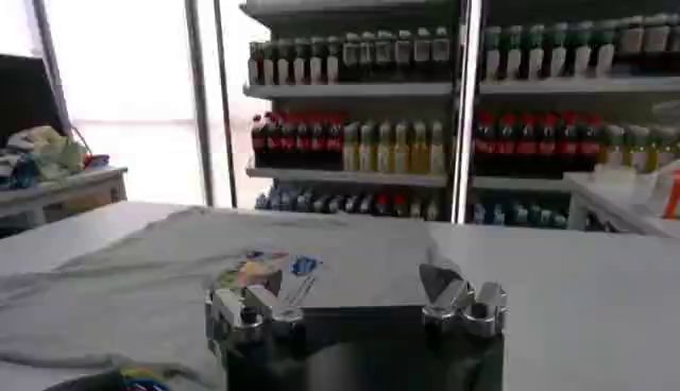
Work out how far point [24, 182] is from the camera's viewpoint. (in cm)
~106.1 centimeters
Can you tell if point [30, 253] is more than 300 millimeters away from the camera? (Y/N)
Y
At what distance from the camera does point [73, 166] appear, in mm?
~1240 millimeters
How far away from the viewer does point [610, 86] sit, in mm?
~1217 millimeters
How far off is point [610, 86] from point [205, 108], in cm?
~215.4 centimeters
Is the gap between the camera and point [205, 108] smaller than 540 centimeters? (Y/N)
Y
